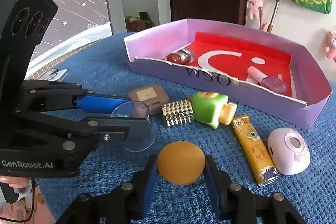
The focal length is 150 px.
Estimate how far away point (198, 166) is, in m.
0.11
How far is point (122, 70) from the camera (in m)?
0.28
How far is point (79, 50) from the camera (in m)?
0.59
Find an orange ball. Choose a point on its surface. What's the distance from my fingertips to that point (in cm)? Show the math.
Where the fingertips would meet: pixel (181, 162), depth ≈ 12.9 cm
Orange ball: pixel (180, 164), depth ≈ 11.2 cm
Forward = object depth − fingertip depth = 11.2 − 12.9 = -1.7 cm
Right of the fingertips ≈ -0.1 cm
Down from the fingertips ≈ -0.3 cm
Straight-line distance = √(forward² + right² + down²) = √((-1.7)² + (-0.1)² + (-0.3)²) = 1.7 cm
